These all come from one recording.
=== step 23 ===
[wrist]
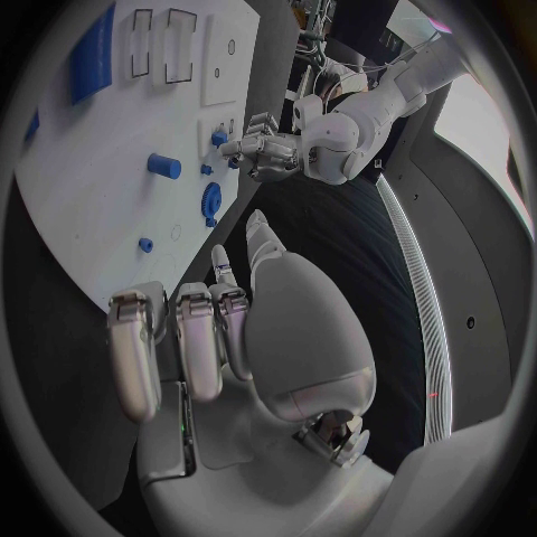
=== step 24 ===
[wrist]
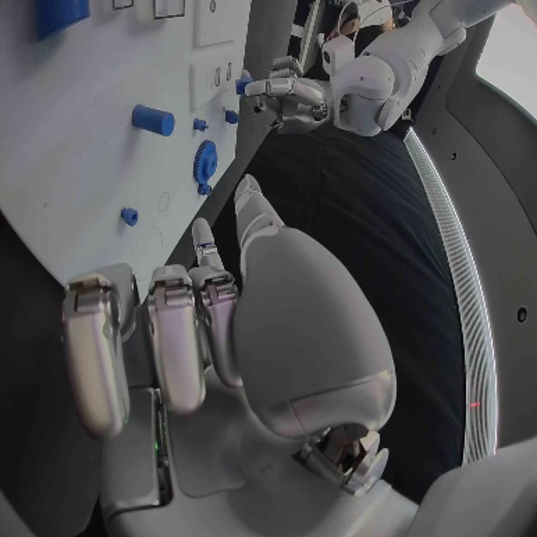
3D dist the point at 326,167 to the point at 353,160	15.7in
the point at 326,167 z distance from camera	47.2in
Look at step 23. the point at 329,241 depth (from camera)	41.0in
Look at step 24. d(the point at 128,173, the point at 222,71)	7.1in
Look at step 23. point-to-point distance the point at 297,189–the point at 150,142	53.8in
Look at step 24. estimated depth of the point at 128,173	5.0in
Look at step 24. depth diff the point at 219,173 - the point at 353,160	-40.3in
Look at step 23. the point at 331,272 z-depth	35.5in
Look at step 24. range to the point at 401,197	52.6in
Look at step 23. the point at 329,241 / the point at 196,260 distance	38.4in
